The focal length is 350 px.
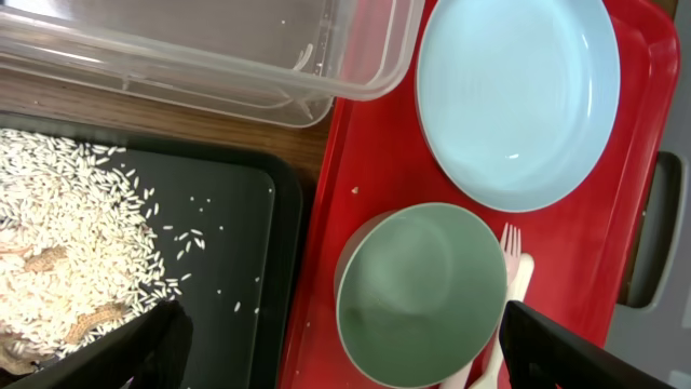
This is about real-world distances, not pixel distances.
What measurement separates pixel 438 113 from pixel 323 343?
0.183 meters

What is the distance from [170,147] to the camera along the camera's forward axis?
193 mm

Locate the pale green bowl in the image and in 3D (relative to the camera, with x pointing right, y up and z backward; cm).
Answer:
[421, 297], at (5.8, -7.8, -26.8)

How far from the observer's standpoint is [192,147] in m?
0.187

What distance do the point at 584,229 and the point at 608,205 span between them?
3.4cm

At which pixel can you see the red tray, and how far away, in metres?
(355,141), 0.237 metres

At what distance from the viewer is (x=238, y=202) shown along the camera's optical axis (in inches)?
8.59

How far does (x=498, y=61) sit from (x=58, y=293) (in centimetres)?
32.1

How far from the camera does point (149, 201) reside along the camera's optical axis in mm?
202

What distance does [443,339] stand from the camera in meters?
0.257

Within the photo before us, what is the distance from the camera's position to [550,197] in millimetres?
280

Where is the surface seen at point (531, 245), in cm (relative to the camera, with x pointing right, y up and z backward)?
(15.8, -4.3, -29.7)

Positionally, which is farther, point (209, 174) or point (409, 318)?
point (409, 318)

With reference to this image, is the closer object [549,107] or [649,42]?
[549,107]

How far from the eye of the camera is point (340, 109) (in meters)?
0.221

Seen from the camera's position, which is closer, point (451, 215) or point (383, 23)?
point (383, 23)

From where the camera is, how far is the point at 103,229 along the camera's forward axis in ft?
0.640

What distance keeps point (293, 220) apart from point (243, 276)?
0.188 ft

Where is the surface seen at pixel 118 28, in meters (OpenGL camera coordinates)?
(-0.123, 0.090, -0.187)
